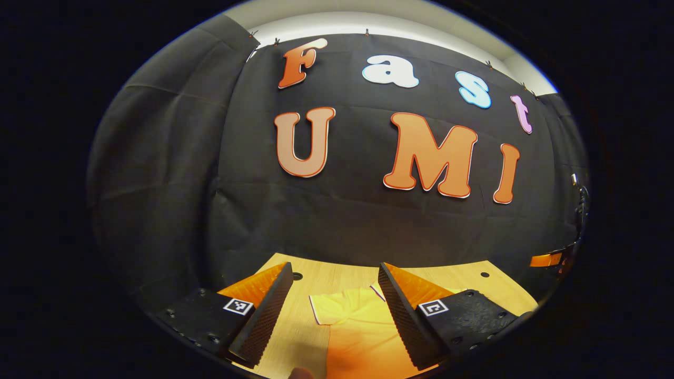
Is it more than 24 cm from the camera to the wooden table at (337, 273)? (Y/N)
=> Y
Distance from the spot at (395, 299) to the spot at (299, 202)?
=> ~61.0 cm
quick check: the spot at (239, 275) or the spot at (398, 157) closer to cam?
=> the spot at (398, 157)
I'd like the distance from the camera to the spot at (407, 189).
=> ~55.3 cm
How far does the camera sit from the spot at (395, 299)?
=> ~9.2 cm
From where the camera stands, is the spot at (299, 202) or the spot at (412, 195) closer?
=> the spot at (412, 195)
Need depth of the spot at (219, 139) from the camera.
=> ~60.0 cm
Could you tell me how far apart the wooden table at (337, 273) and the spot at (219, 139) really are?
=> ~82.8 cm
